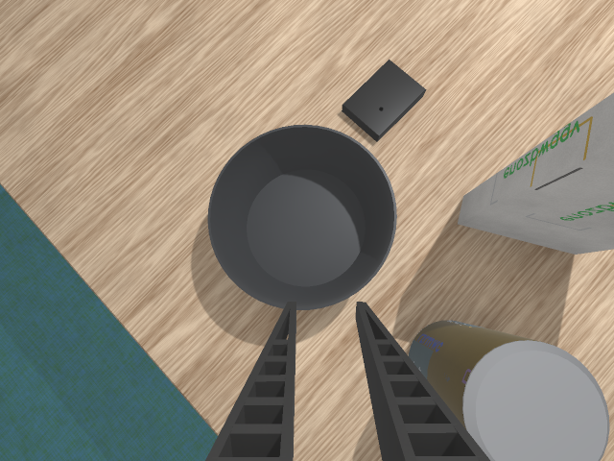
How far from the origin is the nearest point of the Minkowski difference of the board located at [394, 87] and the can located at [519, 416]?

6.4 inches.

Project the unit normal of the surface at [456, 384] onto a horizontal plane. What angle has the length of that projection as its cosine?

0°.

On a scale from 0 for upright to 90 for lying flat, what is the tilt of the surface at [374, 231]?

21°.

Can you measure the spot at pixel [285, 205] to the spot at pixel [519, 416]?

8.4 inches.

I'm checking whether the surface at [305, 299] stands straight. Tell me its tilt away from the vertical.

16°.

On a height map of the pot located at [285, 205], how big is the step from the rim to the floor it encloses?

2.0 inches.

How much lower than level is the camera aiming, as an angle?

80°.

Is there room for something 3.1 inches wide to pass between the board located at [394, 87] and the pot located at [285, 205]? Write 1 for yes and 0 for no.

0

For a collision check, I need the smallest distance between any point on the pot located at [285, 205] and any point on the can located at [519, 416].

2.3 inches.

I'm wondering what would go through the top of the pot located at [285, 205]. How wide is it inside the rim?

5.2 inches.

